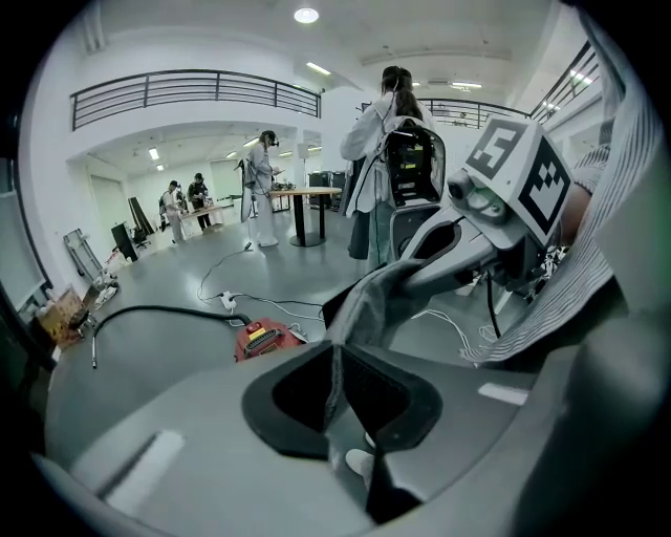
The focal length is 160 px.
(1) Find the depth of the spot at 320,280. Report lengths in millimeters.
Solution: About 1522 mm.
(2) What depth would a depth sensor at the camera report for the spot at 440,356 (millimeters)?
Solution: About 833 mm from the camera.
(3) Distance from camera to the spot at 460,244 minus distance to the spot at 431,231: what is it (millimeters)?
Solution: My estimate is -44 mm.
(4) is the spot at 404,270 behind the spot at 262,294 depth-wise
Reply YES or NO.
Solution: NO
